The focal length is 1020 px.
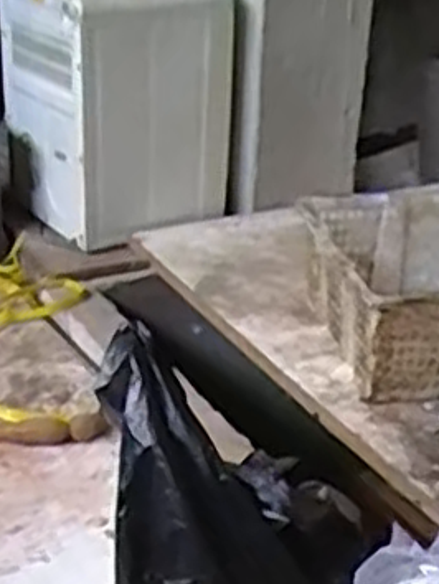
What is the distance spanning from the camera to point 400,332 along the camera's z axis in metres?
1.279

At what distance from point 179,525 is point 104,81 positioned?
3.050 feet

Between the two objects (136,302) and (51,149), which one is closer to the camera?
(136,302)

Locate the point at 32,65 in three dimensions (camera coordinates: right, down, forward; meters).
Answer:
(-0.321, -0.385, 1.775)

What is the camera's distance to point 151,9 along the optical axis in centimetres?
162.5

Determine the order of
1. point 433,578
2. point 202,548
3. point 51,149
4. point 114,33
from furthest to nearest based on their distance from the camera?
point 51,149 > point 114,33 > point 202,548 > point 433,578

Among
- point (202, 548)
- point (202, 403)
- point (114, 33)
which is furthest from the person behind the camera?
point (114, 33)

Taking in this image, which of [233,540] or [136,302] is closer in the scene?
[233,540]

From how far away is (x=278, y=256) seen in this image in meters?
1.772

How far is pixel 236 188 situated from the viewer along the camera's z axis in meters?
1.860

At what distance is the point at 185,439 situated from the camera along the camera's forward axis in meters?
0.916

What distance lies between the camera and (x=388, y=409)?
130.8 centimetres

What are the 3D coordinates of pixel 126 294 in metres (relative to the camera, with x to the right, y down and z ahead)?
(-0.151, 0.004, 1.652)

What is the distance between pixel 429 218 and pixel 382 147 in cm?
74.2

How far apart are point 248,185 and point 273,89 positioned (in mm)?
175

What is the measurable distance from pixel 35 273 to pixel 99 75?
33.2 cm

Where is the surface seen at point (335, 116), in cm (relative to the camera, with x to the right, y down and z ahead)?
(20.9, -31.3, 188.0)

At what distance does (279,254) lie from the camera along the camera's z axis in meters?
1.774

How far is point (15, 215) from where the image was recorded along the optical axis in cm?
195.8

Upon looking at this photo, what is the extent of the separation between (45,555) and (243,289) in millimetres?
654

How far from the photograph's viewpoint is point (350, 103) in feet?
6.193

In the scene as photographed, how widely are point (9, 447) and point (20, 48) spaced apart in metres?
0.811

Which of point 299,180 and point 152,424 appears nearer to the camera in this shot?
point 152,424
